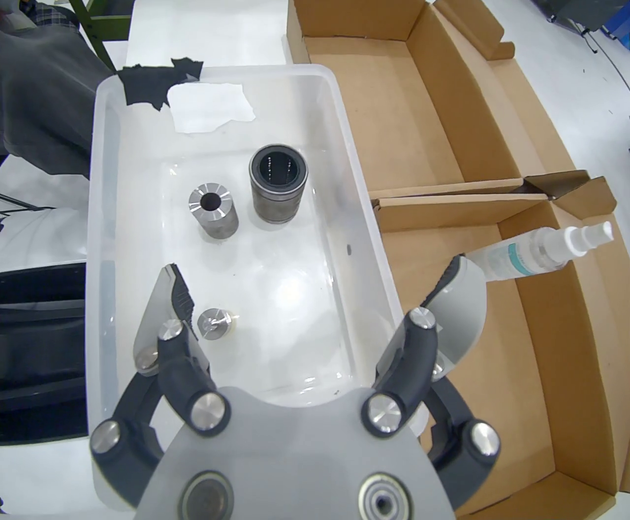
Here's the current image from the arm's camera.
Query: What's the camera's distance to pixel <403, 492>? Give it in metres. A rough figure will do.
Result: Depth: 0.04m.
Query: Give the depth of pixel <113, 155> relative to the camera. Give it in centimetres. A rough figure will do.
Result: 18cm from the camera.
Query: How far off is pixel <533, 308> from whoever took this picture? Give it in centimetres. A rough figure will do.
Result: Pixel <533, 308> sits about 26cm away.
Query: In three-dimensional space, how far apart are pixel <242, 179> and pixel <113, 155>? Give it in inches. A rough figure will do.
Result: It comes to 5in.
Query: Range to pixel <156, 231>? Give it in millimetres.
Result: Pixel <156, 231> sits about 245mm away.
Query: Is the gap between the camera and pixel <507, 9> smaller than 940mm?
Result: No.
